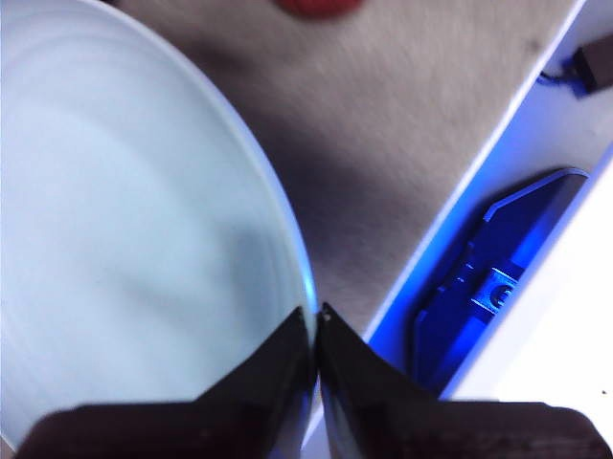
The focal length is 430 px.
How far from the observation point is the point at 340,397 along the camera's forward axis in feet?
0.29

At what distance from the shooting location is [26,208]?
18.4 centimetres

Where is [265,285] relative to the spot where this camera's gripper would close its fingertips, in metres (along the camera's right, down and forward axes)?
(-0.016, -0.008, 0.017)

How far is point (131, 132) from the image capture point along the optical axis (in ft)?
0.51

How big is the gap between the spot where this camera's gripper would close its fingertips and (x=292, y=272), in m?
0.01

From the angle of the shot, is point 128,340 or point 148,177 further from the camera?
point 128,340

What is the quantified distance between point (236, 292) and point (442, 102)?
0.17m

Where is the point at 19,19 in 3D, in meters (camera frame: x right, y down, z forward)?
(-0.101, -0.073, 0.149)

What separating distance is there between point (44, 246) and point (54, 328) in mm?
37

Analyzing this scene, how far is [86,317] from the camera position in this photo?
0.19 m

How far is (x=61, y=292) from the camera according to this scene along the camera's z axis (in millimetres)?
191

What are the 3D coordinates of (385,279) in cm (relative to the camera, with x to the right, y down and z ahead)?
(4.2, 2.9, 25.2)

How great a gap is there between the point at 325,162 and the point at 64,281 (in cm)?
15.1

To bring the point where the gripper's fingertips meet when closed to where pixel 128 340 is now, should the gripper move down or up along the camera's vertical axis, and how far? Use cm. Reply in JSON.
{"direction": "down", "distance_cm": 2.0}

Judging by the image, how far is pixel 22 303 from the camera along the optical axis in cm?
19.5

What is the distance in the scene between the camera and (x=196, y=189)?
0.497 feet

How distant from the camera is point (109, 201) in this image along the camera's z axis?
0.560ft

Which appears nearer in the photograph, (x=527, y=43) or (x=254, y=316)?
(x=254, y=316)

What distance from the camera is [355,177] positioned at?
0.26 meters

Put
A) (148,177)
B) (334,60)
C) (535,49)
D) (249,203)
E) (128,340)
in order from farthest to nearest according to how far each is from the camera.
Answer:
1. (334,60)
2. (535,49)
3. (128,340)
4. (148,177)
5. (249,203)

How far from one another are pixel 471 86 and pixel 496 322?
13.2 centimetres

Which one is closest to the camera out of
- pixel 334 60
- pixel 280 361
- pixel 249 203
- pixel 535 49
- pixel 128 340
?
pixel 280 361

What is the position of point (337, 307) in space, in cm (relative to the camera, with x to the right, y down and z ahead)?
(1.4, 4.6, 25.7)

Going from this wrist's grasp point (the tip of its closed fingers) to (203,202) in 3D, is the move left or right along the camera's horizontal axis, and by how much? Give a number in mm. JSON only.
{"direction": "left", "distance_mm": 38}

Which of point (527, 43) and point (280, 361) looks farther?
point (527, 43)

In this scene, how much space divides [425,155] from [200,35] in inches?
6.51

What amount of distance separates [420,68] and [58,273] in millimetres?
218
